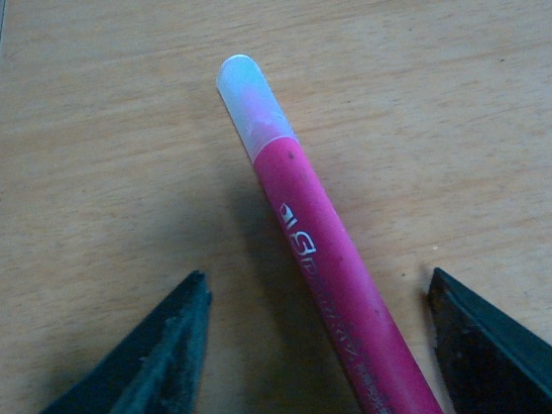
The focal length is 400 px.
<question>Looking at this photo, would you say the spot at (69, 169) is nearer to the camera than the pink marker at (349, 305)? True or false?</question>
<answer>false</answer>
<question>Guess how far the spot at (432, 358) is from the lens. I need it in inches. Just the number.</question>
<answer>3.8</answer>
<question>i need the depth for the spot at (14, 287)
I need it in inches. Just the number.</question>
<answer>4.2</answer>
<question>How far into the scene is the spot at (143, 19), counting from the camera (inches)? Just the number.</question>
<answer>6.0</answer>
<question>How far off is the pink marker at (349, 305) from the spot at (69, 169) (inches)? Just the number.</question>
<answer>3.7</answer>
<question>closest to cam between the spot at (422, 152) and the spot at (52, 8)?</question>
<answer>spot at (422, 152)</answer>
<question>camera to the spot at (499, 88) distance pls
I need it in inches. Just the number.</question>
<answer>5.3</answer>
